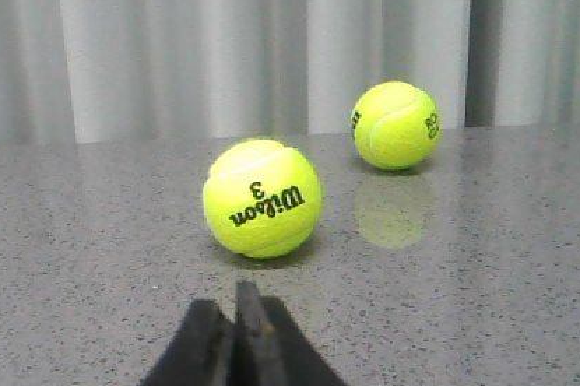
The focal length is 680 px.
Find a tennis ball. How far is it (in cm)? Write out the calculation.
Location: (263, 196)
Opposite edges: (237, 252), (285, 146)
Size in pixels = √((285 − 237)² + (252 − 146)²) = 116 px
Actual size ≈ 6.5 cm
Distance from the camera = focal length × actual size ÷ size in pixels = 680 × 6.5 ÷ 116 = 38.1 cm
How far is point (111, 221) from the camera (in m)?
0.471
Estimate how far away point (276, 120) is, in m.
0.689
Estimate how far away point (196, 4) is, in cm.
63.9
